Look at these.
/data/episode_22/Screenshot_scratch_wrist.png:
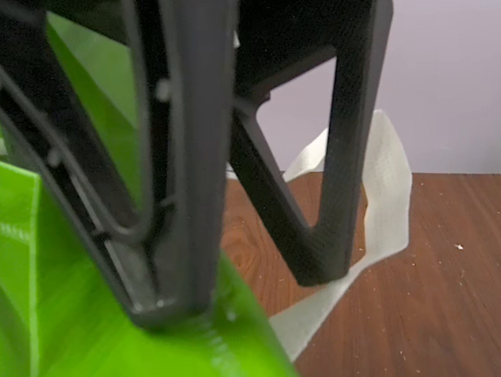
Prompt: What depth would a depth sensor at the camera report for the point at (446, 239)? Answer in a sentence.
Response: The camera sees the point at (446, 239) at a depth of 517 millimetres.

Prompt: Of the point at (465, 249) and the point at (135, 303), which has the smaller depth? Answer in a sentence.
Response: Depth-wise, of the point at (465, 249) and the point at (135, 303), the nearer is the point at (135, 303).

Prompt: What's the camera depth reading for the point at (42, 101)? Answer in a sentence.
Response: As far as I can tell, the point at (42, 101) is 85 millimetres from the camera.

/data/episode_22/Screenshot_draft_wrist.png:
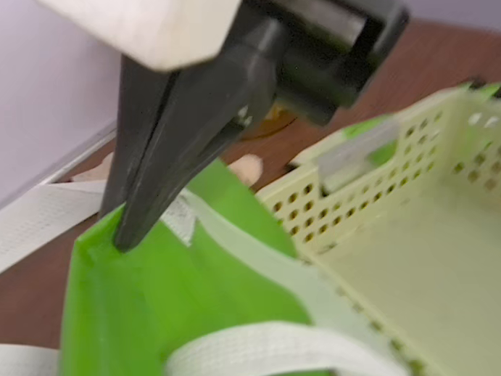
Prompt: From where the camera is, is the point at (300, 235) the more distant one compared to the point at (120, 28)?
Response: Yes

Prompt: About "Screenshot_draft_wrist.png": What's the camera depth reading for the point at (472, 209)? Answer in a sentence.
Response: The point at (472, 209) appears at a camera distance of 470 millimetres.

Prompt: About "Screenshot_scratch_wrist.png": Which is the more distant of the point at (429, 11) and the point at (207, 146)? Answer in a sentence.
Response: Of the two, the point at (429, 11) and the point at (207, 146), the farther is the point at (429, 11).

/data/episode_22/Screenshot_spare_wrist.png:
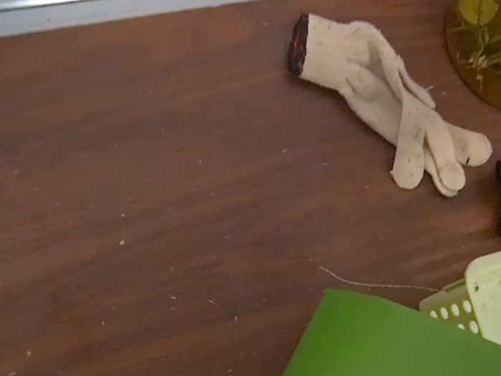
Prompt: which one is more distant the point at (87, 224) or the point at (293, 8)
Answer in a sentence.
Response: Between the point at (87, 224) and the point at (293, 8), the object deeper in the scene is the point at (293, 8).

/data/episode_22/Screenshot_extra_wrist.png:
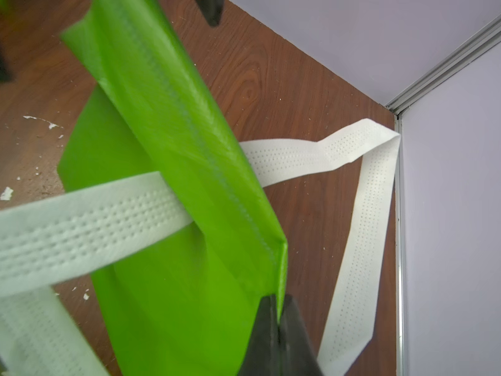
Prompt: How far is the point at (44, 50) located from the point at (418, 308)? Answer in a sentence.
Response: The distance of the point at (44, 50) from the point at (418, 308) is about 679 millimetres.

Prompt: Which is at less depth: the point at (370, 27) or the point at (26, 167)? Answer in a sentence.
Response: Measured from the camera, the closer of the point at (370, 27) and the point at (26, 167) is the point at (26, 167).

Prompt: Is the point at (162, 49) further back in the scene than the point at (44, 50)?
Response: No

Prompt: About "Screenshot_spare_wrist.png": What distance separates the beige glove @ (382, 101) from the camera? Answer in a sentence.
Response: The camera depth at the beige glove @ (382, 101) is 455 millimetres.

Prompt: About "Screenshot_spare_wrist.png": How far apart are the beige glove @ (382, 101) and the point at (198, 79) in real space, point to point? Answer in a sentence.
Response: A string stretched from the beige glove @ (382, 101) to the point at (198, 79) would measure 171 millimetres.

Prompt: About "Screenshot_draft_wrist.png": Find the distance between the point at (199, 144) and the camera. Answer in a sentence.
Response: The point at (199, 144) sits 162 millimetres from the camera.

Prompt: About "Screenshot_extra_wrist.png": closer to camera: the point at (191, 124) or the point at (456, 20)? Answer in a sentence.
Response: From the camera's viewpoint, the closer of the point at (191, 124) and the point at (456, 20) is the point at (191, 124).

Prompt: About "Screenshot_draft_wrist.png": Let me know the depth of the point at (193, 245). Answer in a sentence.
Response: The depth of the point at (193, 245) is 190 millimetres.

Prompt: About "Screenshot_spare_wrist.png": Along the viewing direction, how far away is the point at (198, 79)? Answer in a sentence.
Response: Looking through the camera, the point at (198, 79) is about 435 millimetres away.

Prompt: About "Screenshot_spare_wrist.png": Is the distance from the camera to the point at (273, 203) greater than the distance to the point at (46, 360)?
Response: Yes

